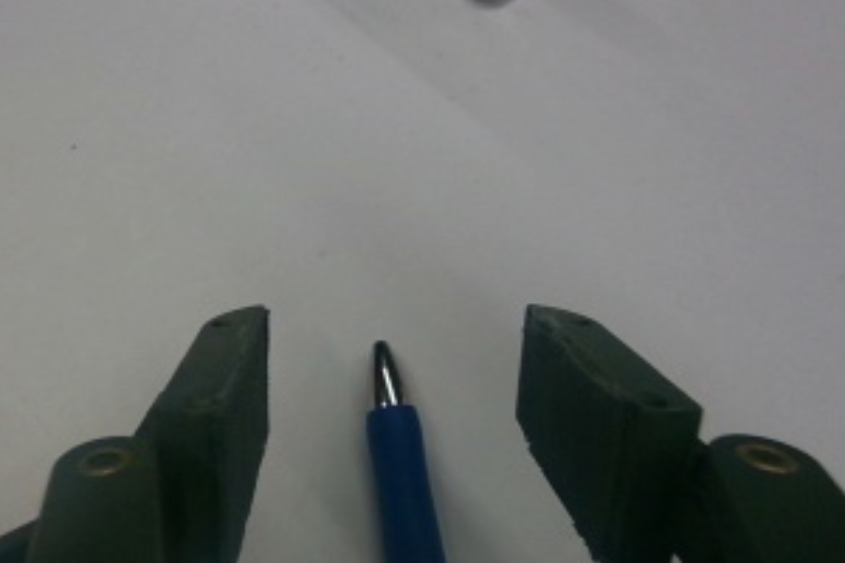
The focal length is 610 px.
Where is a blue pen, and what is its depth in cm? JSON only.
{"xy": [412, 550], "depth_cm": 11.8}
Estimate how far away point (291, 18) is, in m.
0.18
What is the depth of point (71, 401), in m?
0.14
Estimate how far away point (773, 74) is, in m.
0.17
